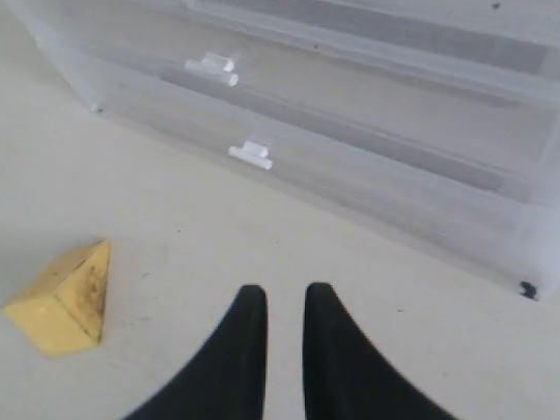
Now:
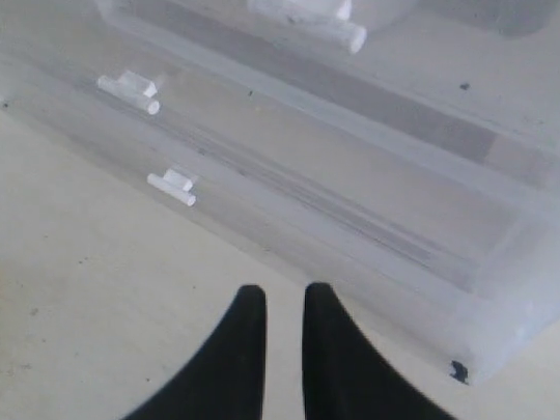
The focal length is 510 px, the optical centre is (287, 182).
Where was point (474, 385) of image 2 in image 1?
[542, 299]
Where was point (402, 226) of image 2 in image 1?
[459, 150]
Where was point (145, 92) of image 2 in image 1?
[225, 68]
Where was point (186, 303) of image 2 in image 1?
[272, 256]
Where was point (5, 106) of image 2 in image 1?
[100, 111]
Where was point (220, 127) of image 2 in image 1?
[290, 89]
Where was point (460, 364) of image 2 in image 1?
[529, 284]
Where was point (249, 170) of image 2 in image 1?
[318, 126]
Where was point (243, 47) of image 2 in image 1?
[307, 7]
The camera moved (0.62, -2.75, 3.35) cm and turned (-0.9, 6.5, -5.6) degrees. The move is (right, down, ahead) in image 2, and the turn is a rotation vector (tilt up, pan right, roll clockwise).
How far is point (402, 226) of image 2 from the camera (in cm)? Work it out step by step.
In image 1: (459, 150)
Lens distortion: small
Without the rotation = (459, 150) rotated by (0.9, -6.5, 5.6) degrees = (399, 157)
Shift in y = 157 - 226 = -69 px
Pixels from centre = 157 - 182 = -25 px
Depth = (focal length × move down - pixels from centre × move ahead) / shift = (510 × (-2.75) - (-25) × 3.35) / (-69) = (-1402.5 - (-83.75)) / (-69) = -1318.75 / (-69) = 19.1 cm
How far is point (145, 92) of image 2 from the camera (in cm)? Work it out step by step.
In image 1: (225, 68)
Lens distortion: small
Without the rotation = (225, 68) rotated by (0.9, -6.5, 5.6) degrees = (177, 49)
Shift in y = 49 - 92 = -43 px
Pixels from centre = 49 - 182 = -133 px
Depth = (focal length × move down - pixels from centre × move ahead) / shift = (510 × (-2.75) - (-133) × 3.35) / (-43) = (-1402.5 - (-445.55)) / (-43) = -956.95 / (-43) = 22.3 cm
